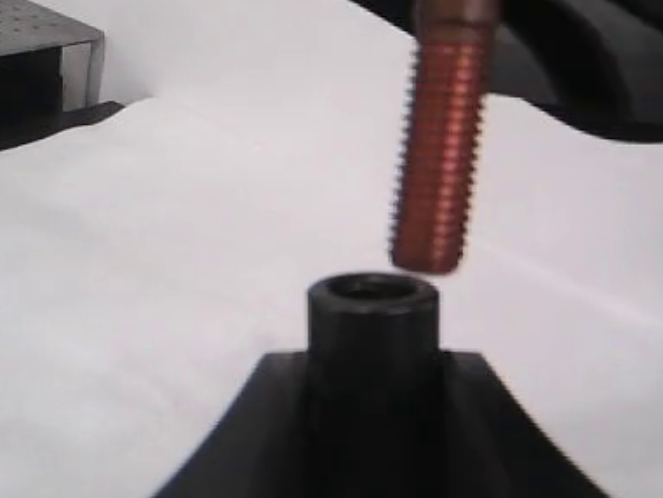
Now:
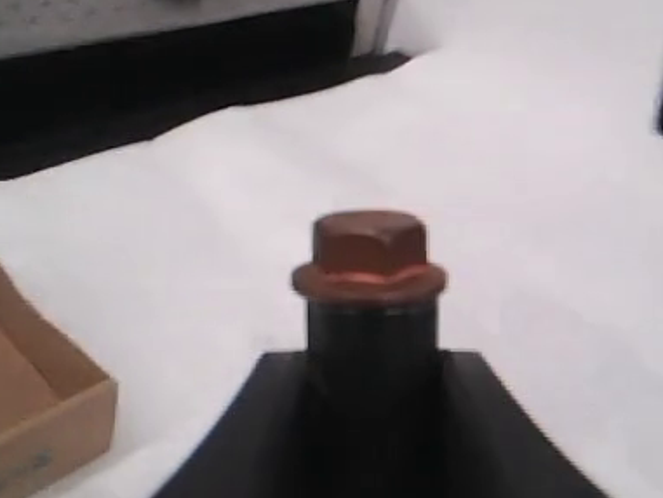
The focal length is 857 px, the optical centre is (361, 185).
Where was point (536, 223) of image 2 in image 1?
[260, 249]
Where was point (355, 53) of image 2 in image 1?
[66, 107]
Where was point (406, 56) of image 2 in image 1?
[118, 106]
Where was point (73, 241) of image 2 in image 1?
out of view
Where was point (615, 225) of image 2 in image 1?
[337, 243]
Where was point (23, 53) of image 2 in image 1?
out of view
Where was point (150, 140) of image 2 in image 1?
out of view
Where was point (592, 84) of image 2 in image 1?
[305, 115]
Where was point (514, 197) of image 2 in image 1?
[237, 228]
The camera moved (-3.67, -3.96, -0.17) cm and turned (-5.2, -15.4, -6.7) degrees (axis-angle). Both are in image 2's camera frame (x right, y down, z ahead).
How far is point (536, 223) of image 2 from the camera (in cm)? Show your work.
In image 1: (260, 249)
Lens distortion: small
Without the rotation = (260, 249) rotated by (5.2, 15.4, 6.7) degrees = (489, 172)
Shift in y = 172 - 223 = -51 px
Pixels from centre = 172 - 185 = -13 px
Depth = (focal length * move down - pixels from centre * move ahead) / shift = (857 * (-3.96) - (-13) * (-0.17)) / (-51) = (-3393.72 - 2.21) / (-51) = -3395.93 / (-51) = 66.6 cm
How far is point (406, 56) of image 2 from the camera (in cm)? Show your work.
In image 1: (118, 106)
Lens distortion: small
Without the rotation = (118, 106) rotated by (5.2, 15.4, 6.7) degrees = (368, 17)
Shift in y = 17 - 56 = -39 px
Pixels from centre = 17 - 185 = -168 px
Depth = (focal length * move down - pixels from centre * move ahead) / shift = (857 * (-3.96) - (-168) * (-0.17)) / (-39) = (-3393.72 - 28.56) / (-39) = -3422.28 / (-39) = 87.8 cm
